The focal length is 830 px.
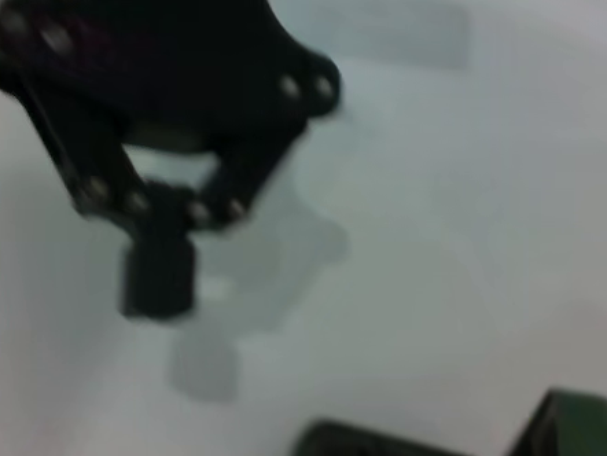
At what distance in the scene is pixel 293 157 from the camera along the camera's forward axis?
33.5 centimetres

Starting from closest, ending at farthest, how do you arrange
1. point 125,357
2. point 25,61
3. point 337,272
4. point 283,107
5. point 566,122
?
point 25,61 < point 283,107 < point 125,357 < point 337,272 < point 566,122

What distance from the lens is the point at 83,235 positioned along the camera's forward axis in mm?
290

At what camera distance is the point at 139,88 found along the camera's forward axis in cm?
18.0

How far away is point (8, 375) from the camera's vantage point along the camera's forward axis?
259 mm

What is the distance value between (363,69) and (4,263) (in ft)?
0.584

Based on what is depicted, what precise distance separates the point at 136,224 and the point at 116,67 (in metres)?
0.034

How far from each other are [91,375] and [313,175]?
0.121 metres

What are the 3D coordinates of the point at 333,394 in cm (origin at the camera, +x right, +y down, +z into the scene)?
(1.0, 5.8, 29.1)

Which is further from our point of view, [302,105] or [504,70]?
[504,70]

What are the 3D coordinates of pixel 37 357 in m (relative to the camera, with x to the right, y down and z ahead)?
(-0.085, 0.042, 0.265)

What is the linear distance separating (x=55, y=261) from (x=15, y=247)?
14 millimetres

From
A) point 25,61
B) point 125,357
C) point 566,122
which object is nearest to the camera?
point 25,61

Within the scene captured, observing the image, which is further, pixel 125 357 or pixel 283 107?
pixel 125 357

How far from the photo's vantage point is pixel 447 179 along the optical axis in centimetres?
35.5

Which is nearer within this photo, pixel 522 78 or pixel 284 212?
pixel 284 212

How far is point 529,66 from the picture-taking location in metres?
0.406

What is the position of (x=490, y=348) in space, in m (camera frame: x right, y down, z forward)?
(0.071, 0.046, 0.320)

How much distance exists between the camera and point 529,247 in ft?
1.150

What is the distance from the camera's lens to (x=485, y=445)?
299 mm

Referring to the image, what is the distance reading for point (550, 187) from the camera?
0.371 m

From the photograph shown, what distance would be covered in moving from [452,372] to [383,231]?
0.061 m

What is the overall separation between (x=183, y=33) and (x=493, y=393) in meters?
0.190
